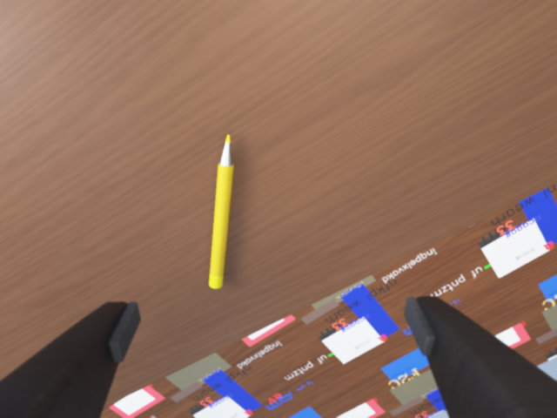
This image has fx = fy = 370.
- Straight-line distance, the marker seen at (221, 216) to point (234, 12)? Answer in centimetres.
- approx. 13.7 centimetres
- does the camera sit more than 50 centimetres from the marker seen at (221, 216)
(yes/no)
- no
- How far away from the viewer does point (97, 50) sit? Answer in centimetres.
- approx. 23.6 centimetres
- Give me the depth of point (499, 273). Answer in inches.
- approx. 12.7 inches
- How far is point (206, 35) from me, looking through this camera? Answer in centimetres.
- approx. 23.5 centimetres
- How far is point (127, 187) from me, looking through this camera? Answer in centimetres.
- approx. 27.6 centimetres
